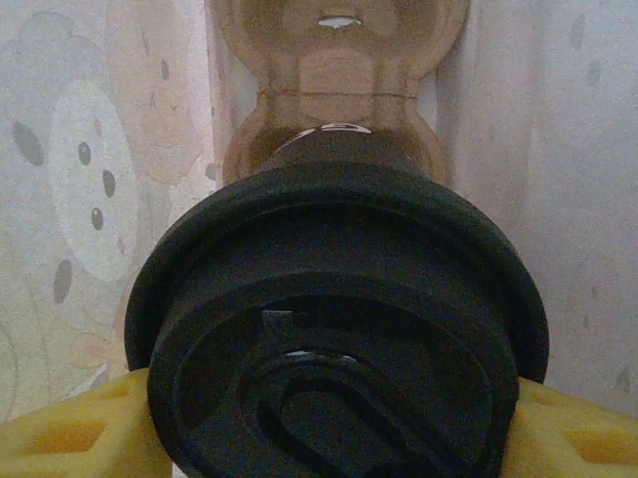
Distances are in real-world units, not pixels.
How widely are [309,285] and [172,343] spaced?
0.086 feet

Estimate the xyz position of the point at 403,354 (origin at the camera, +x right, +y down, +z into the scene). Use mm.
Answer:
(14, 20, 74)

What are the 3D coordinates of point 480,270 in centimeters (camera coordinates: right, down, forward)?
(3.0, 0.6, 8.2)

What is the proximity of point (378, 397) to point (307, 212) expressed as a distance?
0.04 meters

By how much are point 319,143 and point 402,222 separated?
0.182 ft

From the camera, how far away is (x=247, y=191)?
76mm

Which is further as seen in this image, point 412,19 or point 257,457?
point 412,19

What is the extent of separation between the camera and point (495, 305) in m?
0.08

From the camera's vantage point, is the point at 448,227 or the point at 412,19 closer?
the point at 448,227

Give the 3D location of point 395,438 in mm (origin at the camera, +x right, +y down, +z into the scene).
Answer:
(14, 37, 80)

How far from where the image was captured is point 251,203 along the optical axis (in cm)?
7.6

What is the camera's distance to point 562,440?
66 millimetres

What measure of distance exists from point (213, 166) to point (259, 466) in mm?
178

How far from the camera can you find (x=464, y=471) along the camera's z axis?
83 mm

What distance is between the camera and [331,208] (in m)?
0.08

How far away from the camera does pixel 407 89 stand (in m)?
0.19

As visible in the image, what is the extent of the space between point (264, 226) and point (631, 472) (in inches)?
2.55

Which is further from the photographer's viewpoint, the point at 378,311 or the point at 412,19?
the point at 412,19

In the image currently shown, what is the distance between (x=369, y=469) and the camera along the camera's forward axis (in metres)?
0.09

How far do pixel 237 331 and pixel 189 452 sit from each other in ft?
0.10

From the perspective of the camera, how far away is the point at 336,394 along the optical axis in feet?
0.25
